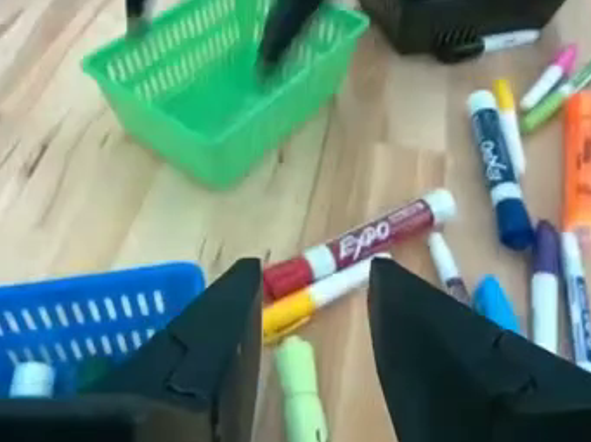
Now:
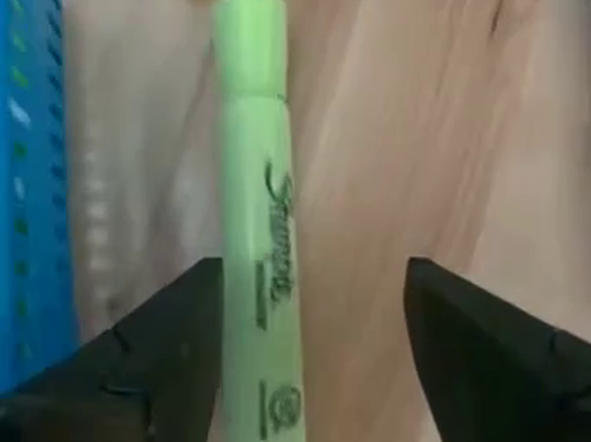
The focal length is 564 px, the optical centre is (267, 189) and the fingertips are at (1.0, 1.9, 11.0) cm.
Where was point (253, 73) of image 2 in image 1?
[300, 382]
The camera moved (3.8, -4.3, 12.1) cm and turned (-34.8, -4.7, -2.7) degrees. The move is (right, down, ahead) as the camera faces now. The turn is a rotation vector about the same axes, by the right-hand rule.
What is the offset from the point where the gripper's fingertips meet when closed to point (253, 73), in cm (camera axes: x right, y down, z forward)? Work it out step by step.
In image 1: (300, 382)
Lens distortion: small
Without the rotation = (300, 382) rotated by (34.8, 4.7, 2.7) degrees = (346, 31)
Parallax in x = 346 - 253 = 93 px
Pixels from centre = 346 - 267 = 79 px
Depth = (focal length * move right - pixels from centre * move ahead) / parallax = (564 * 3.8 - 79 * 12.1) / 93 = (2143.2 - 955.9) / 93 = 1187.3 / 93 = 12.8 cm
Right of the camera = (x - centre x) * depth / focal length = (253 - 267) * 12.8 / 564 = -0.3 cm
Down from the camera = (y - centre y) * depth / focal length = (73 - 189) * 12.8 / 564 = -2.6 cm
Offset = (right, down, depth) - fingertips = (-0.3, -2.6, 12.8) - (1.0, 1.9, 11.0) = (-1.3, -4.5, 1.8) cm
Is that point where the fingertips would close? no
